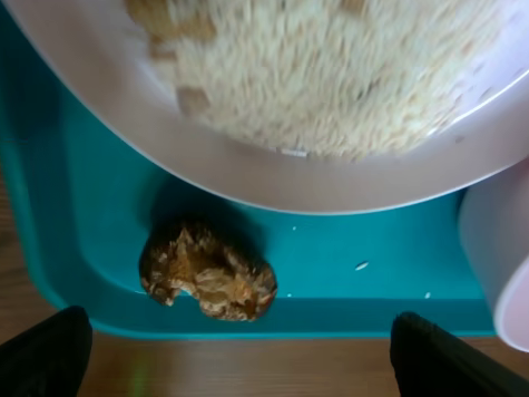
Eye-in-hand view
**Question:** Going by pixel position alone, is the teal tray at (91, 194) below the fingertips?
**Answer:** No.

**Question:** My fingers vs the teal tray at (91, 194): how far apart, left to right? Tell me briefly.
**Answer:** 5.8 cm to the left or so.

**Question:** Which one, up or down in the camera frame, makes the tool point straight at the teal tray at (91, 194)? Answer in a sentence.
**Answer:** The gripper should go up.

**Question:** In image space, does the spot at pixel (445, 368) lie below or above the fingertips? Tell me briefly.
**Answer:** The spot at pixel (445, 368) appears below the fingertips in the picture.

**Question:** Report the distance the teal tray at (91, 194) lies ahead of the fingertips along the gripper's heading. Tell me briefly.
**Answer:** About 5.5 cm along the axis.

